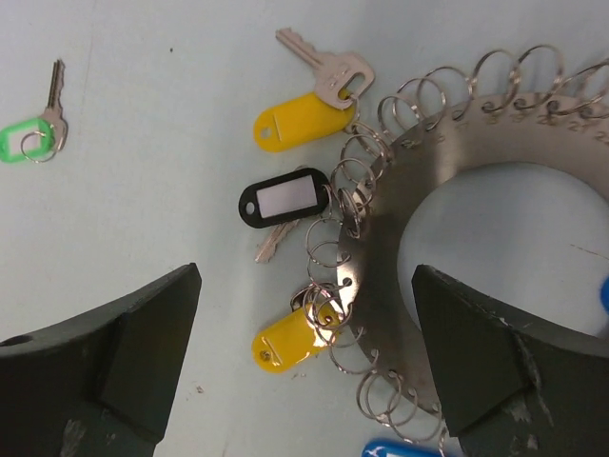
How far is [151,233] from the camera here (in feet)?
0.68

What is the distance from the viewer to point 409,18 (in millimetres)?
160

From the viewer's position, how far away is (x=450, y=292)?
111mm

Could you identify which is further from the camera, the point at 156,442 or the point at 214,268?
the point at 214,268

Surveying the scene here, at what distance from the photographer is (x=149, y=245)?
0.21 metres

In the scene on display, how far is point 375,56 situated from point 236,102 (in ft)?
0.23

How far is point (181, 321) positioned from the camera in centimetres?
12.9

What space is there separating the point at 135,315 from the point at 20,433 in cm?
3.6

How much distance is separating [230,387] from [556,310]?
0.16 metres

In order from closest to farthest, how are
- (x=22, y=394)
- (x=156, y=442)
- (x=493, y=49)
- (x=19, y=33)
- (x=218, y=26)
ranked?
(x=22, y=394), (x=156, y=442), (x=493, y=49), (x=218, y=26), (x=19, y=33)

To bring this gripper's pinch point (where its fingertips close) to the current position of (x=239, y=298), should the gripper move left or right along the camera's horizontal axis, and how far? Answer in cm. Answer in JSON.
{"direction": "left", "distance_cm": 3.5}

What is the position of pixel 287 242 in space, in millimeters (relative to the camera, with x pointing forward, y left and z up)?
(182, 10, -5)

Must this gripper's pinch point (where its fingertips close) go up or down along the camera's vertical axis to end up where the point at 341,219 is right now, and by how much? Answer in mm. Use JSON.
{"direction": "up", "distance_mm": 22}

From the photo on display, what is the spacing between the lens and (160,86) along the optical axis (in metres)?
0.20

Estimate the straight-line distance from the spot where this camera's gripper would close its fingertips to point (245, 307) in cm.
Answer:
5.6

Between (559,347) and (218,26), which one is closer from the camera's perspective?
(559,347)

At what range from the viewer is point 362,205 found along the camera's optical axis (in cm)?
16.9

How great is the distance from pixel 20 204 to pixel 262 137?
172 millimetres

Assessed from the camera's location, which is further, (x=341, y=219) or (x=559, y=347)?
(x=341, y=219)

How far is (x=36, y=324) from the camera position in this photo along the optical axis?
0.24 m

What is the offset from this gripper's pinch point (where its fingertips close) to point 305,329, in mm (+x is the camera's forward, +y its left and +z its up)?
(28, 0, -30)

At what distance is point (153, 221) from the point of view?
0.20m

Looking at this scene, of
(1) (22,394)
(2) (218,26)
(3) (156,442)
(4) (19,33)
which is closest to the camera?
(1) (22,394)

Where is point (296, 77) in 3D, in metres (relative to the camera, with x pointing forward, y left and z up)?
(0.176, 0.006, 0.073)

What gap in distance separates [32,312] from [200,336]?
0.12 m

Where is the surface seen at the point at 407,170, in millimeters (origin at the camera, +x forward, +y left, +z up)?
(162, -43, 26)

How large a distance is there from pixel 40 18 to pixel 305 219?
20.5 cm
